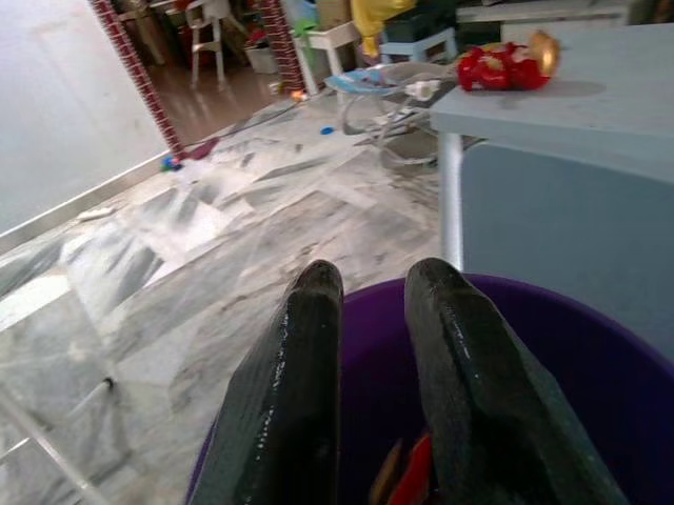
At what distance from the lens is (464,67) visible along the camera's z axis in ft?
2.87

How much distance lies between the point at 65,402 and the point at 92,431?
17.2 centimetres

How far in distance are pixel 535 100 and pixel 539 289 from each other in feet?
2.16

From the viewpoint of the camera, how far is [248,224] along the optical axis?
162.3 centimetres

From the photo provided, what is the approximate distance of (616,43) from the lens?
0.90 metres

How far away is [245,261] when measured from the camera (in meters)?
1.45

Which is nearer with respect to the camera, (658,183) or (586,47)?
(658,183)

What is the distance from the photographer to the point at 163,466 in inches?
36.80

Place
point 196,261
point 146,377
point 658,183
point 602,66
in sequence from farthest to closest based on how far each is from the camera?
point 196,261 → point 146,377 → point 602,66 → point 658,183

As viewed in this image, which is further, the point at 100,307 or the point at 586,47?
the point at 100,307

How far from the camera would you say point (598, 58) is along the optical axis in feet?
2.84

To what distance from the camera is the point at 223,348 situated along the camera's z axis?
1158 millimetres

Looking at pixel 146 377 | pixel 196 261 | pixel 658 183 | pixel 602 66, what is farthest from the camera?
pixel 196 261

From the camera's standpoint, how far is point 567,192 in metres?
0.32

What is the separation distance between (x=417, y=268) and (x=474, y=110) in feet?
2.70

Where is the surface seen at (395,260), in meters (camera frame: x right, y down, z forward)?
(0.172, 0.035, 1.244)

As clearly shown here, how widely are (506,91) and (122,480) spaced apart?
1.17 m

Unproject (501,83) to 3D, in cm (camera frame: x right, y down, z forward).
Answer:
(33.1, -33.0, 84.9)

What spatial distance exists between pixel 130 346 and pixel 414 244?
2.966 feet

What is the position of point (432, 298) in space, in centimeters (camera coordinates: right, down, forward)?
(1.8, 0.9, 8.1)

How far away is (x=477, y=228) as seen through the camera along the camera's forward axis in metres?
0.41

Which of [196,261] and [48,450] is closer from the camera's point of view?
[48,450]

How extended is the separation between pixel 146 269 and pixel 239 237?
367 millimetres
